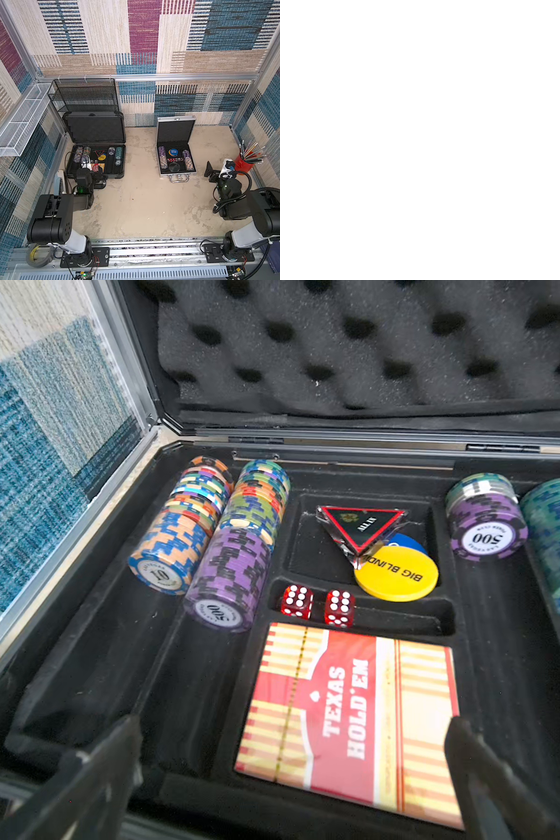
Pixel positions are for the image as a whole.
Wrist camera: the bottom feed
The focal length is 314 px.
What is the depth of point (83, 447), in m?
0.348
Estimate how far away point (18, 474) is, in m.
0.282
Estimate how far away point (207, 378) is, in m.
0.214
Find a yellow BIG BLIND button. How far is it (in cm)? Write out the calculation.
Position in the image: (396, 572)
Edges: (366, 562), (434, 587)
Size in pixels = √((434 − 366)² + (587 − 562)²) = 72 px
Physical size ≈ 4.0 cm
Distance = focal length × physical size ÷ size in pixels = 314 × 4.0 ÷ 72 = 17.4 cm
